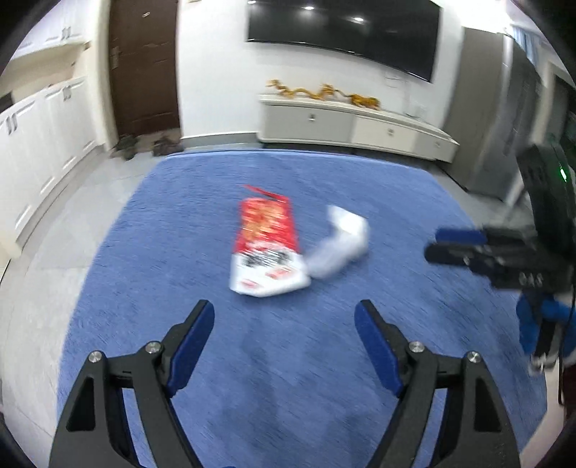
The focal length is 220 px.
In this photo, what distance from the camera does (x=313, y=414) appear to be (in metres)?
0.124

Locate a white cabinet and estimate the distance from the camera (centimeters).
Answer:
(353, 126), 132.7 centimeters

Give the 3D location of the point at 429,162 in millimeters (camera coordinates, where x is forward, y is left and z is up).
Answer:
(1773, -1449, 807)

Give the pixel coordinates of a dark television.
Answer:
[342, 32]

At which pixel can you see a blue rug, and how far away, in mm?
(179, 252), 215 mm

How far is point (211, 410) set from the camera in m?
0.118

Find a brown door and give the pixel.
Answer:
[143,64]

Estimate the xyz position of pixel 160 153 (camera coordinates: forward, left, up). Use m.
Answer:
(1.409, 0.963, 0.685)

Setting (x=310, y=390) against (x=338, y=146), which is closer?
(x=310, y=390)

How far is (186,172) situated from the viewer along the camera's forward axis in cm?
32.6

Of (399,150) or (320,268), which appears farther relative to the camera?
(399,150)

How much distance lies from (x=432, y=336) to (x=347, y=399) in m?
0.107

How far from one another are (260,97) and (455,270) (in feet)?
4.655

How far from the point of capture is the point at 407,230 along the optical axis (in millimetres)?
274

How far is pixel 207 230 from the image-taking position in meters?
0.241

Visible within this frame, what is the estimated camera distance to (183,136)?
145.8cm

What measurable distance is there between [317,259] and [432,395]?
6.66 inches

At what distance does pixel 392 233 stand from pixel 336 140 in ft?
4.425

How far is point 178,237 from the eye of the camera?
0.229 meters

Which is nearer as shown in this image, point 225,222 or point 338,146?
point 225,222

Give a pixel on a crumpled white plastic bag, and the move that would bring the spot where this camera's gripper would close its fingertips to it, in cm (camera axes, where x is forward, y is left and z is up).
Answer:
[340, 245], offset (7.8, -5.4, 3.2)

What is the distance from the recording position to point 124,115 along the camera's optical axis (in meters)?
1.607
